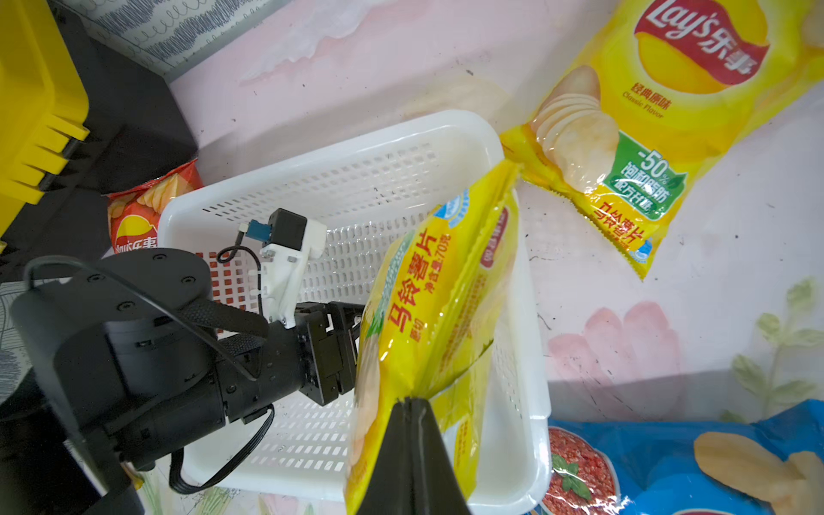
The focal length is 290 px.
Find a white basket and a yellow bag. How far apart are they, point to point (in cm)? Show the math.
White basket: pixel (367, 185), depth ≈ 27.7 cm
Yellow bag: pixel (691, 70), depth ≈ 19.4 cm
Difference across the image ≈ 23.6 cm
Depth difference = 27.7 - 19.4 = 8.3 cm
Total distance = √(difference across the image² + depth difference²) = √(23.6² + 8.3²) = 25.0 cm
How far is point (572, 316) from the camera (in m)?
0.274
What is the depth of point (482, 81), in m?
0.304
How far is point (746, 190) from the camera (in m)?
0.236
